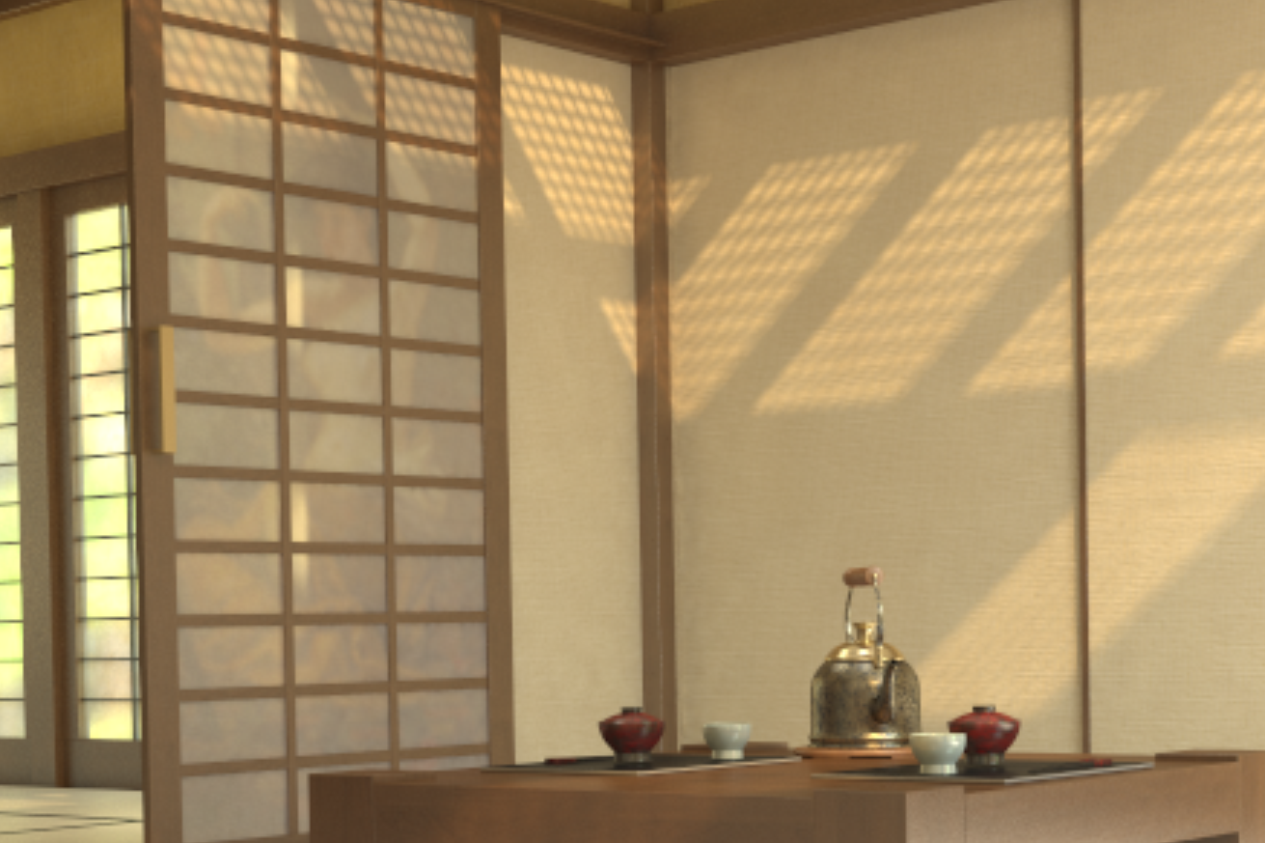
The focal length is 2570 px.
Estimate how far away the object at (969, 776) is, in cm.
350.6
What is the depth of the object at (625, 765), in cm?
385.3
